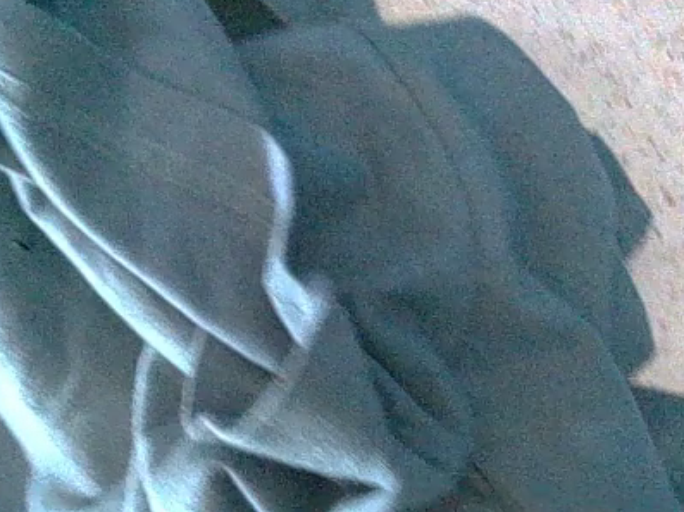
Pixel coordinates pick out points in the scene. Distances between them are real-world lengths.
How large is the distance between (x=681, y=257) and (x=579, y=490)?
100 mm

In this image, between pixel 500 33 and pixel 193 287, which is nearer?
pixel 193 287

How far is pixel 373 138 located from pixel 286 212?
0.039 metres

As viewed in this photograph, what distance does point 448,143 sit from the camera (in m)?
0.169

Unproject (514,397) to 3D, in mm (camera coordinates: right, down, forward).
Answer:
(43, 35, 167)

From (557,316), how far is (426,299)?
3.3 centimetres

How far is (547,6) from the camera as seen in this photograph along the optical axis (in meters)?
0.259

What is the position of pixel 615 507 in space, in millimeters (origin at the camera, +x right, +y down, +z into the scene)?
(68, 63, 166)

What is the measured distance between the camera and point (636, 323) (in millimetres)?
183

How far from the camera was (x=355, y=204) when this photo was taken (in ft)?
0.556

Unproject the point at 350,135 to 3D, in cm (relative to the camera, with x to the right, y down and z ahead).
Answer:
(0.2, -3.0, 17.6)

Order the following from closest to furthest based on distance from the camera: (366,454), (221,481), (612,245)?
(366,454)
(221,481)
(612,245)

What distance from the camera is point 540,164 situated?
0.178m

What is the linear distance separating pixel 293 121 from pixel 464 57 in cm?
5.0

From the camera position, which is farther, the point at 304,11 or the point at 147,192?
the point at 304,11

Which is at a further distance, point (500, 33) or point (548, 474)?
point (500, 33)

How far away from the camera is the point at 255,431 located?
122 mm

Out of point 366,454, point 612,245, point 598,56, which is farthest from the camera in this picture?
point 598,56

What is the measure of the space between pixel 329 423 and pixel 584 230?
90mm

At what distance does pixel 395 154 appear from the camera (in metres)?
0.172

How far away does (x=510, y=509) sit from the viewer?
165mm

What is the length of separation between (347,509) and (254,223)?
0.068m

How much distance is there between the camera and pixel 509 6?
0.855 ft
